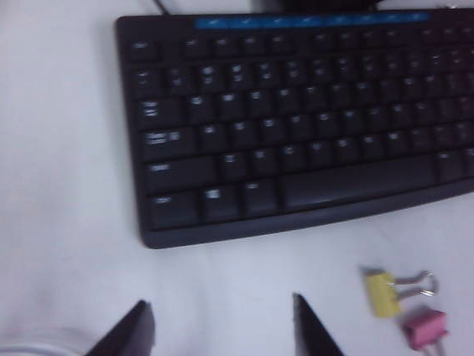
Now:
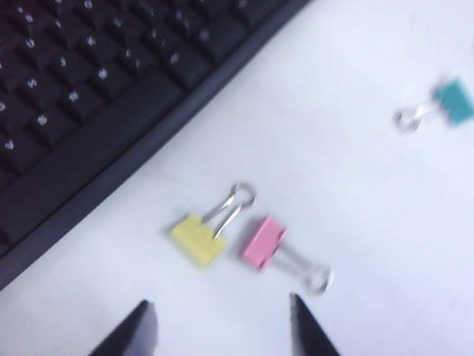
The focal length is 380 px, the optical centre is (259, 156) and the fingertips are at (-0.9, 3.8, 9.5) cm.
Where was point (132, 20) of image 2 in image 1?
[430, 110]
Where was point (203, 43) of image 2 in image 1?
[468, 156]
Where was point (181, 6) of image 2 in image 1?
[465, 120]
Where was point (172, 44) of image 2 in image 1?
[444, 144]
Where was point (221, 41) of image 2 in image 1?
out of view
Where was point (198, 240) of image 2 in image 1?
[381, 295]
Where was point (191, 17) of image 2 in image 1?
[468, 132]
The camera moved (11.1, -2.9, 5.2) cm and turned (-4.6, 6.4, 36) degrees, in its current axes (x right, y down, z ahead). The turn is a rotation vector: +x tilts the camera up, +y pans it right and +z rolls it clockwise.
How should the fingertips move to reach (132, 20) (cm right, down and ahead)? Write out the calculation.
Same point in image 1: (430, 110)
Lens distortion: small
Without the rotation = (430, 110) rotated by (4.6, -6.4, -36) degrees = (320, 4)
Parallax in x = 320 − 132 = 188 px
Pixels from centre = 320 − 259 = 61 px
Depth = (focal length × move right − pixels from centre × move ahead) / parallax = (380 × 11.1 − 61 × 5.2) / 188 = (4218 − 317.2) / 188 = 3900.8 / 188 = 20.7 cm
Right of the camera = (x − centre x) × depth / focal length = (132 − 259) × 20.7 / 380 = -6.9 cm
Down from the camera = (y − centre y) × depth / focal length = (20 − 156) × 20.7 / 380 = -7.4 cm
From the fingertips = (right, down, depth) − fingertips = (-6.9, -7.4, 20.7) − (-0.9, 3.8, 9.5) = (-6.0, -11.2, 11.2) cm
Would closing now pinch that exact spot? no
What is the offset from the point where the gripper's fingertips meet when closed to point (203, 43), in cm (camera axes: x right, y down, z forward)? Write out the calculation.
Same point in image 1: (468, 156)
Lens distortion: small
Without the rotation = (468, 156) rotated by (4.6, -6.4, -36) degrees = (374, 22)
Parallax in x = 374 − 203 = 171 px
Pixels from centre = 374 − 259 = 115 px
Depth = (focal length × move right − pixels from centre × move ahead) / parallax = (380 × 11.1 − 115 × 5.2) / 171 = (4218 − 598) / 171 = 3620 / 171 = 21.2 cm
Right of the camera = (x − centre x) × depth / focal length = (203 − 259) × 21.2 / 380 = -3.1 cm
Down from the camera = (y − centre y) × depth / focal length = (43 − 156) × 21.2 / 380 = -6.3 cm
From the fingertips = (right, down, depth) − fingertips = (-3.1, -6.3, 21.2) − (-0.9, 3.8, 9.5) = (-2.2, -10.1, 11.7) cm
Would closing now pinch that exact spot? no
